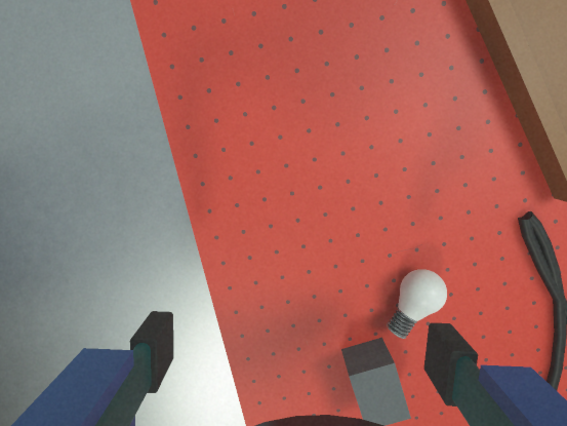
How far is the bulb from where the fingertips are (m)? About 0.070 meters
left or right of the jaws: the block Right
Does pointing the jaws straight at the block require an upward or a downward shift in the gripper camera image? Down
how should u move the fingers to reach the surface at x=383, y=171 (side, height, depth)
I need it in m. 0.045 meters right, 0.063 meters up, 0.056 meters forward
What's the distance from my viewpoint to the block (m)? About 0.199 meters
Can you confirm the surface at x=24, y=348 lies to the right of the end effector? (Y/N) N
